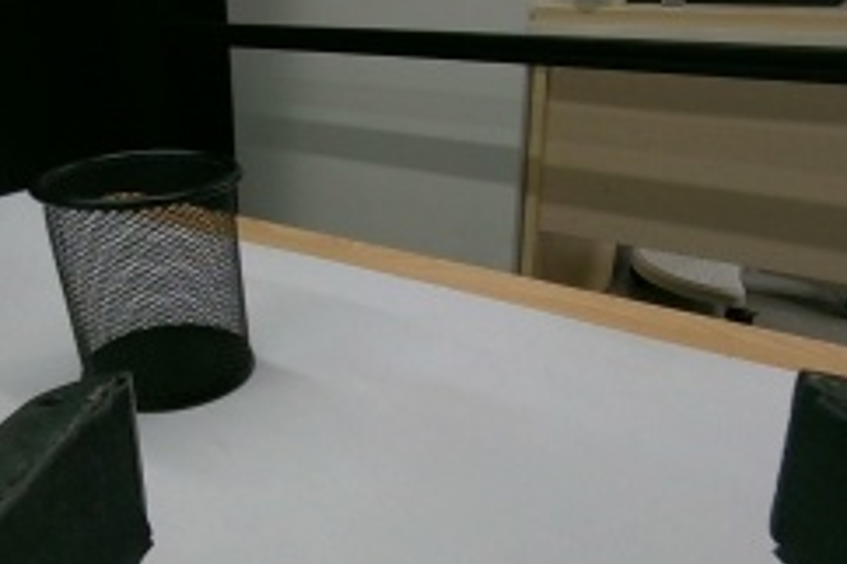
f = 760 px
<question>What width must the gripper clear to close on the cup at 141,204 in millimetres? No need to be exact. Number only.</question>
<answer>73</answer>
<question>Whats the length of the cup at 141,204
In millimetres, please. No need to be exact. Number only.</question>
<answer>124</answer>
